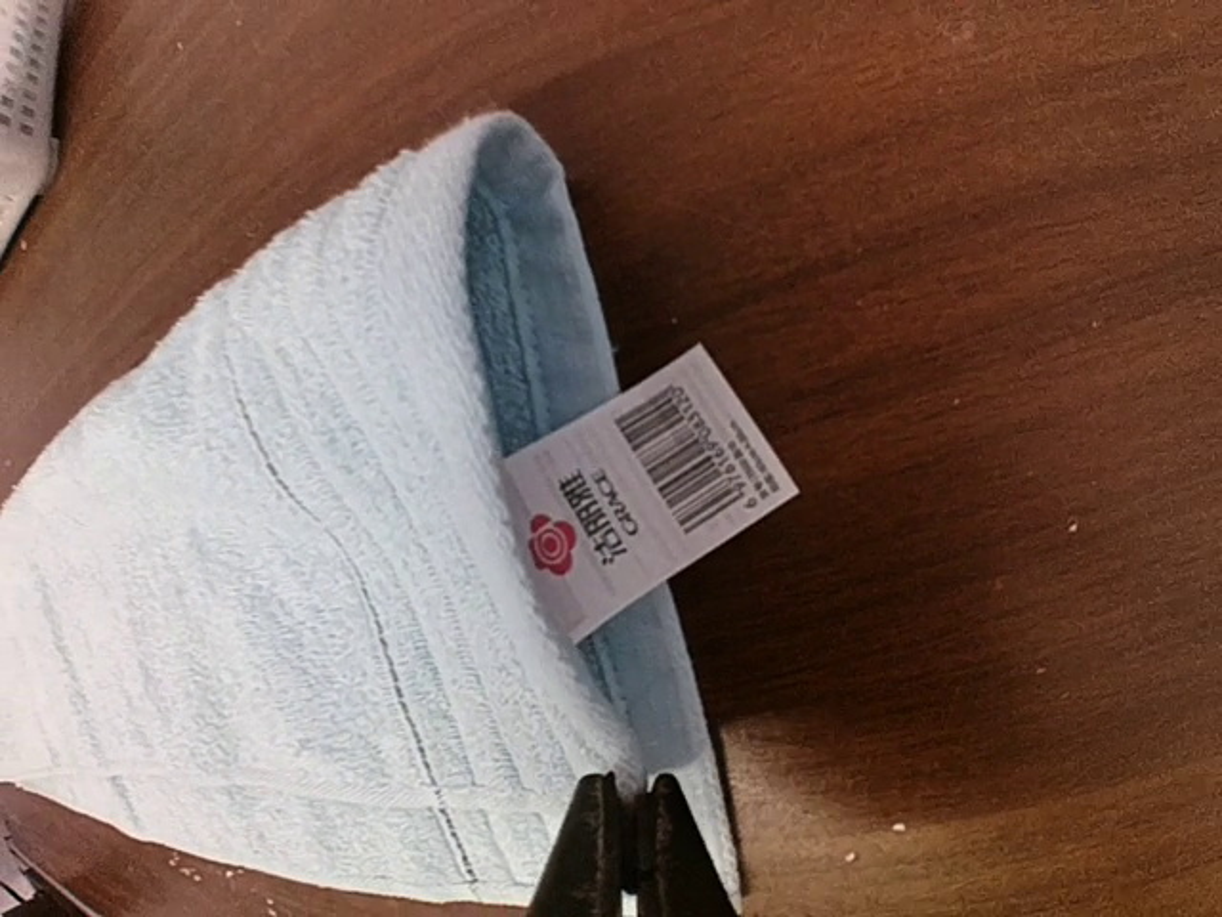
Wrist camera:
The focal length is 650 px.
Query: To place the white barcode tag at the towel at column 287, row 660, which direction across the image would it travel, left or right?
Result: left
Query: To bring the towel at column 287, row 660 over to the white barcode tag, does the robot need to move it down or up in the image?
Result: up
Query: Is the white barcode tag narrow enough to go between the gripper's fingers at their full opening of 40 mm?
Result: Yes.
